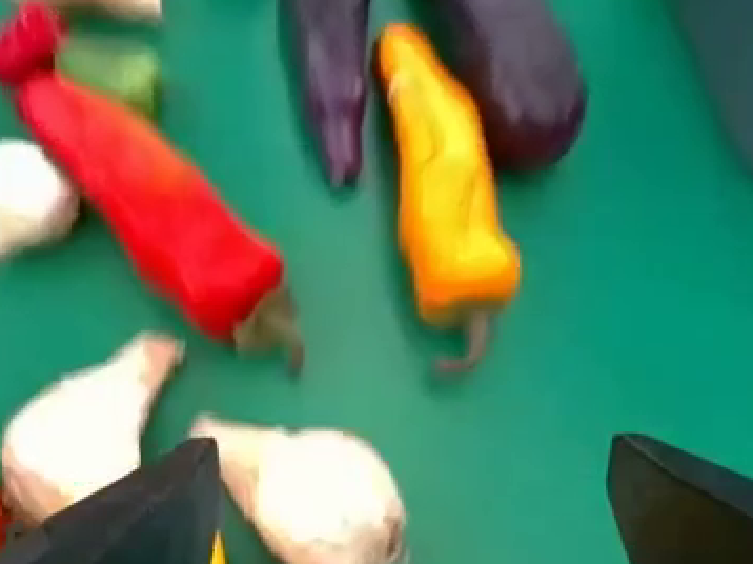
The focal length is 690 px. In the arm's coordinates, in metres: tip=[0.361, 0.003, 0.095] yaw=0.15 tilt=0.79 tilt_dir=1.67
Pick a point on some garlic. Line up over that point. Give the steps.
Garlic: at (310, 501)
Where the gripper would land: (366, 551)
Offset right in the image ≈ -0.014 m
Offset up in the image ≈ 0.012 m
Image right, in the arm's axes = (cos(yaw), sin(yaw)) = (cos(0.15), sin(0.15)) = (0.989, 0.149)
Image up, in the arm's axes = (-sin(yaw), cos(yaw)) = (-0.149, 0.989)
Move = offset right × image right + offset up × image up = -0.014 × (0.989, 0.149) + 0.012 × (-0.149, 0.989) = (-0.016, 0.010) m
Goal = tip + move = (0.361, 0.003) + (-0.016, 0.010) = (0.345, 0.013) m
Distance to move = √((-0.016)² + 0.010²) = 0.019 m
Already lined up (within 0.02 m)? 0.019 < 0.02, so yes
